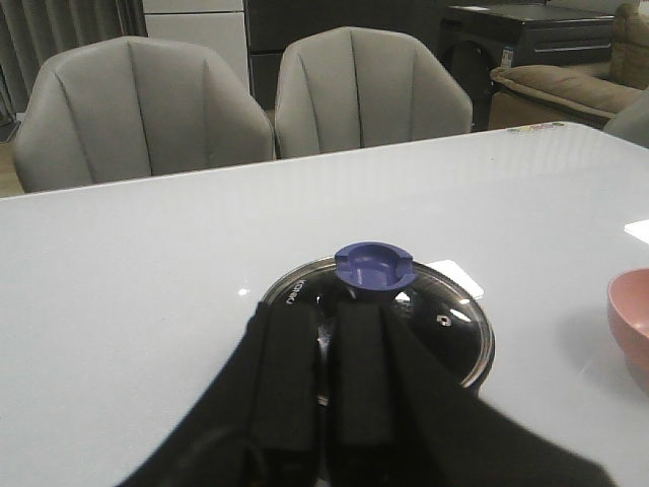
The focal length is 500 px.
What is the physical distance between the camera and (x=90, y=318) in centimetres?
51.1

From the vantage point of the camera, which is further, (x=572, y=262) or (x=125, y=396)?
(x=572, y=262)

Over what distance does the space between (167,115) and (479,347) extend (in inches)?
35.38

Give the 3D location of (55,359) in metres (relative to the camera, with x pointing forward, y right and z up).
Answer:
(0.459, -0.247, -0.127)

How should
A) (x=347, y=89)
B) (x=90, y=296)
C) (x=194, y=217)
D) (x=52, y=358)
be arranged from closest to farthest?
(x=52, y=358)
(x=90, y=296)
(x=194, y=217)
(x=347, y=89)

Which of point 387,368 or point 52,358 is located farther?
point 52,358

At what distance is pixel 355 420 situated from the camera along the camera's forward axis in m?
0.08

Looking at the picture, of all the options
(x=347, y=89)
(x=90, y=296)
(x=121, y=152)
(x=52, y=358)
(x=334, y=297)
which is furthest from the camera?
(x=347, y=89)

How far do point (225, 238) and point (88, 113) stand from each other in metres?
0.54

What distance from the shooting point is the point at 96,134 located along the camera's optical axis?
1008 mm

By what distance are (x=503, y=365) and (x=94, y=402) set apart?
352 mm

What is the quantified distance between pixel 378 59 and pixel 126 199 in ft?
2.34

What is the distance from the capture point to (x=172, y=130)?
42.21 inches

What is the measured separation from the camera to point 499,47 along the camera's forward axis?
197.7 centimetres

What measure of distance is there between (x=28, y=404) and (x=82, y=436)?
65mm

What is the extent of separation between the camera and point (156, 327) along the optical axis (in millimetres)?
498

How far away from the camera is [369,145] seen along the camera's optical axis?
1.25 m

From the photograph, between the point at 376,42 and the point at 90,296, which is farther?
the point at 376,42

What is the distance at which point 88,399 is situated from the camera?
41.9cm

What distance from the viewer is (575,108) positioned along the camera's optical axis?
1.59 metres

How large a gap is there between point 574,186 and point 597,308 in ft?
1.06

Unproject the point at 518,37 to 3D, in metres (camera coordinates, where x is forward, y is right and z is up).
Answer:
(1.884, 0.727, 0.691)

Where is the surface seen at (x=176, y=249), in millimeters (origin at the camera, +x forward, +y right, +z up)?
(627, -187, -35)
